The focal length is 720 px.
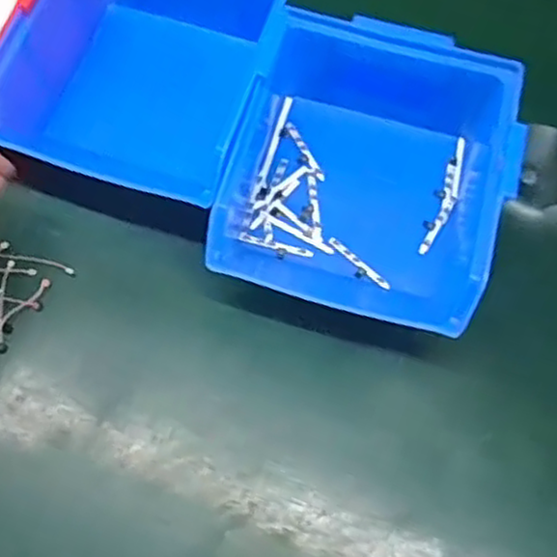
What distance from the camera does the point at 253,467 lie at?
33.5 cm

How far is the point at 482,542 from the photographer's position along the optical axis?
1.079 ft

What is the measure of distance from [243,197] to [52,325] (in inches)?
4.64

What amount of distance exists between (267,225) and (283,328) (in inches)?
2.27

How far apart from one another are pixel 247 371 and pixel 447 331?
97 mm

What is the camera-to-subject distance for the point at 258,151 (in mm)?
388

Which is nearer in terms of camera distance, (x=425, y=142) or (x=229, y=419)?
(x=229, y=419)

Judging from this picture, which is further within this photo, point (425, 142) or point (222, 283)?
point (425, 142)

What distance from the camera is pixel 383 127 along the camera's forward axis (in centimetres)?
40.9

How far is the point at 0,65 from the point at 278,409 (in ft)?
0.698

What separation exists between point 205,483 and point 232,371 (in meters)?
0.054

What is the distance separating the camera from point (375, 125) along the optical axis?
0.409 m

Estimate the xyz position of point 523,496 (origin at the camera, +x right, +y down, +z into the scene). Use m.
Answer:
(0.115, 0.102, 0.341)

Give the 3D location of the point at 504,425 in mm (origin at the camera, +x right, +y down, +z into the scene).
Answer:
(109, 71, 351)

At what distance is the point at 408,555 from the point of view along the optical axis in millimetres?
324

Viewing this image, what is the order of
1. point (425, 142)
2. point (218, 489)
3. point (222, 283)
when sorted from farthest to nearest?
point (425, 142)
point (222, 283)
point (218, 489)

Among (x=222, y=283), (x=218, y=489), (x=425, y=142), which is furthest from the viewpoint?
(x=425, y=142)

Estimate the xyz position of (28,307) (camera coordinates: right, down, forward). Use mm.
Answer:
(-125, 14, 353)

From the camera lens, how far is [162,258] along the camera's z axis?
0.369 m

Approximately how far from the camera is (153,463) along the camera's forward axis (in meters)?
0.332

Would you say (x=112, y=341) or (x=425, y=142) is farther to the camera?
(x=425, y=142)

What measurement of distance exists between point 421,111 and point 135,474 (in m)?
0.247

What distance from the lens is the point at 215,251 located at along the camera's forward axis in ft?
1.082
